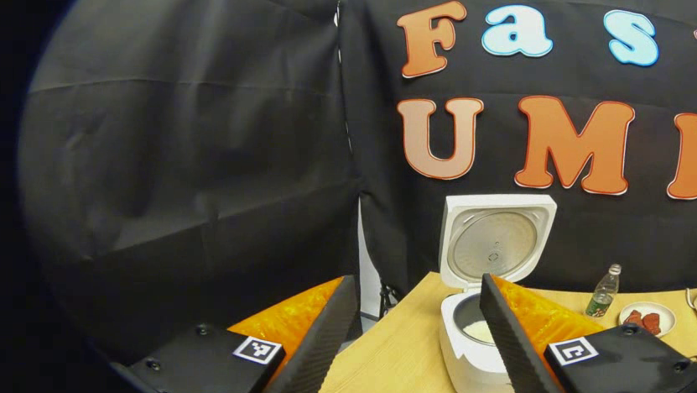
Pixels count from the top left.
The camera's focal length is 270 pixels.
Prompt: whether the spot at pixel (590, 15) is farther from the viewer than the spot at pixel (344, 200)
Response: no

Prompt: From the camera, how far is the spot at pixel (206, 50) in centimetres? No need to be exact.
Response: ~60cm

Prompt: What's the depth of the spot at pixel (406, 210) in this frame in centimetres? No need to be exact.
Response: ~108cm

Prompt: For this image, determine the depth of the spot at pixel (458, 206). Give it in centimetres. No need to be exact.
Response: ~44cm

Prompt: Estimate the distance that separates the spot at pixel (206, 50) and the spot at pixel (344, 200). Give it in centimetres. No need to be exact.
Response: ~80cm

